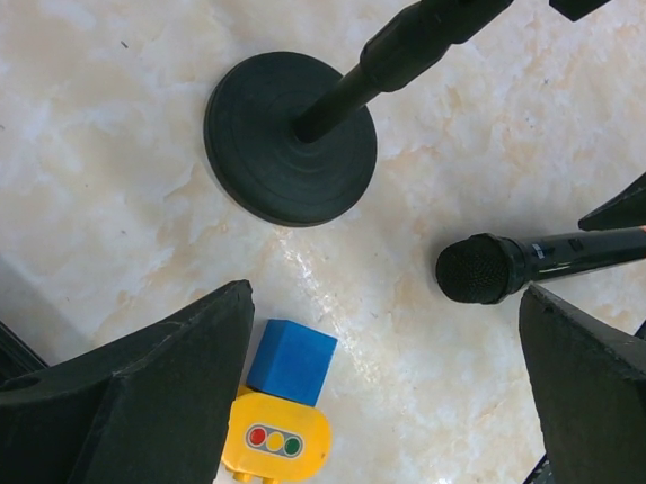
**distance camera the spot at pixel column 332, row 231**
The spot at pixel column 332, row 231 sits about 31.6 cm away.

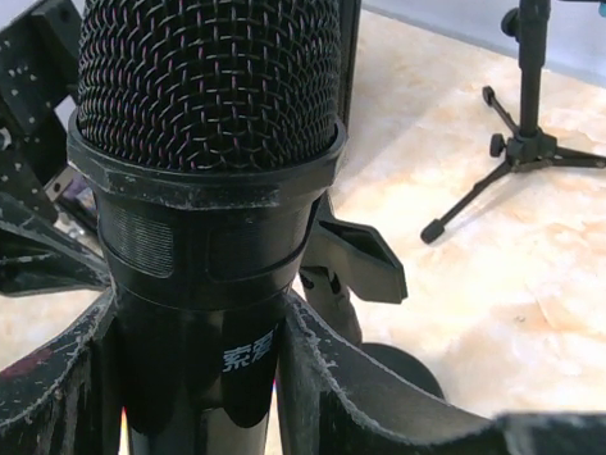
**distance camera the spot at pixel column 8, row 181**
The spot at pixel column 8, row 181 sits about 27.0 cm away.

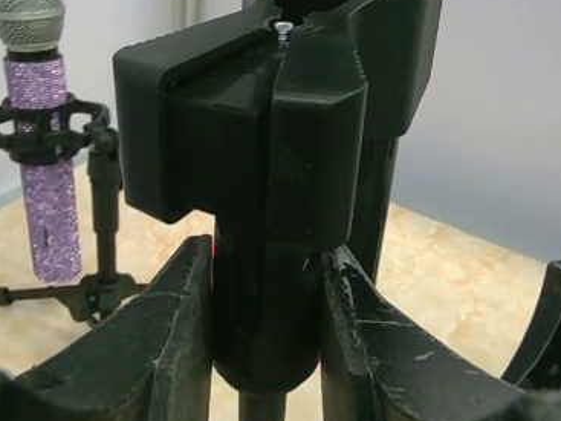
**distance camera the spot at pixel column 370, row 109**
The spot at pixel column 370, row 109 sits about 13.2 cm away.

